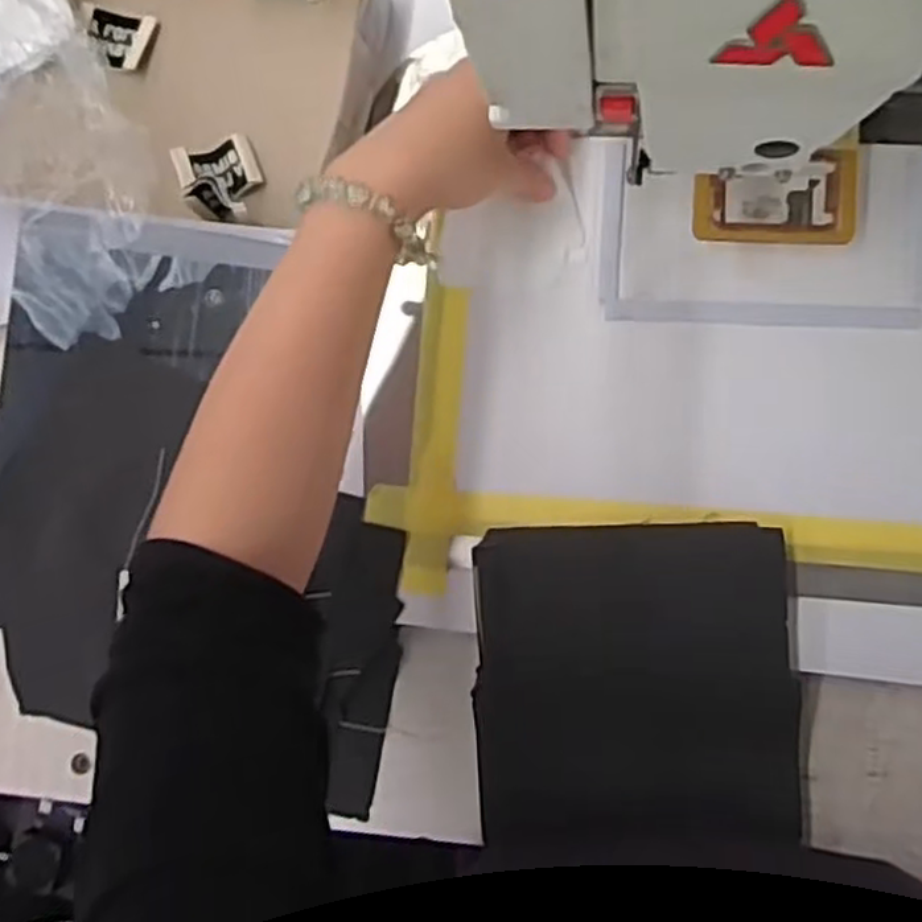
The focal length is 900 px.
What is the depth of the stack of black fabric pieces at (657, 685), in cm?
46.1
